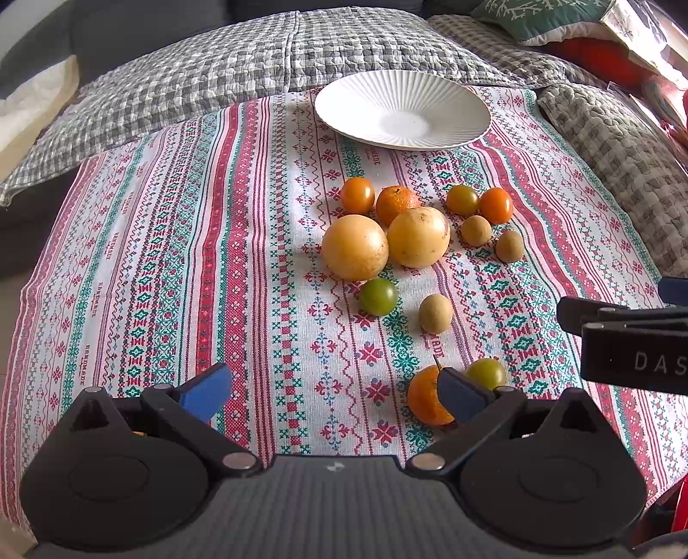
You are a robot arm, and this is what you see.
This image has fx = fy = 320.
By true physical size, the smaller of the green tomato at (378, 297) and the large round yellow fruit at (354, 243) is the green tomato.
versus the green tomato at (378, 297), the white ribbed plate at (400, 109) in camera depth: farther
If the large round yellow fruit at (354, 243) were picked up and set down at the orange tomato at (495, 206), it would have traveled across the image to the right.
From the camera's view, relative to the green tomato at (378, 297), the orange tomato at (495, 206) is on the right.
the large round yellow fruit at (354, 243) is the destination; in depth from the camera, the white ribbed plate at (400, 109) goes closer
Along the image's vertical axis, the orange tomato at (495, 206) is displaced from the white ribbed plate at (400, 109) in this direction: down.
Vertical direction in the photo, the orange tomato at (495, 206) to the green tomato at (378, 297): down.
